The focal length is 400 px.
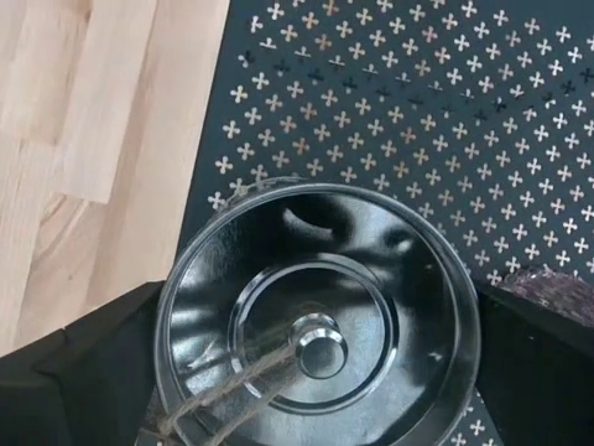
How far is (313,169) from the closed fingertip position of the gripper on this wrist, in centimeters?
8.6

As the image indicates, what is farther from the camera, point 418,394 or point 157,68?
point 157,68

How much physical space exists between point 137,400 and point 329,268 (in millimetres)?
51

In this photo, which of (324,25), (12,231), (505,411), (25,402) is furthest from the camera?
(12,231)

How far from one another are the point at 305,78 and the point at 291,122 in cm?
2.1

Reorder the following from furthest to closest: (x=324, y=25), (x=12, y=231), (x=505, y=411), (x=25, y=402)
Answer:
(x=12, y=231) > (x=324, y=25) > (x=505, y=411) > (x=25, y=402)

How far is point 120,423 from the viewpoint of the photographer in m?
0.07

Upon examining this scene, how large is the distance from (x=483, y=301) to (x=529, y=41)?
161 millimetres

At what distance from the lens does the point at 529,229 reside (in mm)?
199

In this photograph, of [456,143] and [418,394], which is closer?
[418,394]

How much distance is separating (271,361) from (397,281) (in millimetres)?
35

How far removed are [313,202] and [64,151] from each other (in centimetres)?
27.6

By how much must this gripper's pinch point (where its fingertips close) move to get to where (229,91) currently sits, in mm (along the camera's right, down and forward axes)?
(-34, -78, 68)

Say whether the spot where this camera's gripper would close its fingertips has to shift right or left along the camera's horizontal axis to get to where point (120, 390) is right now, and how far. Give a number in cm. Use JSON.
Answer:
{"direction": "left", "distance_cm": 3.7}

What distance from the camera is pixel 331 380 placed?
0.317ft

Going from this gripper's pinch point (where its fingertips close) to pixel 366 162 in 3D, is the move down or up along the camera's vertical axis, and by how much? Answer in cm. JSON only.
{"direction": "up", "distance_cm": 4.7}

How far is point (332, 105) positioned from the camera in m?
0.18

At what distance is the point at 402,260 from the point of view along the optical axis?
0.10 metres

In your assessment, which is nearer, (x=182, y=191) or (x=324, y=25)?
(x=324, y=25)

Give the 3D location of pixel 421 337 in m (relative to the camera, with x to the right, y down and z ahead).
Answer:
(0.030, 0.028, 0.099)

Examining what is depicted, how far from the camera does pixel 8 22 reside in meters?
0.29

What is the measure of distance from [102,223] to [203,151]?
0.548 feet

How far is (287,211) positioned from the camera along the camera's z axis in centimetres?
9.3

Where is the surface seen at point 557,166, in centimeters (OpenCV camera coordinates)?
(12.5, -2.7, 20.0)

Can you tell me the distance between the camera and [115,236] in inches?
11.85

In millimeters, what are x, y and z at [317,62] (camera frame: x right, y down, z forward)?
(9, -73, 183)

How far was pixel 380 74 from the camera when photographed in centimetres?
18.7
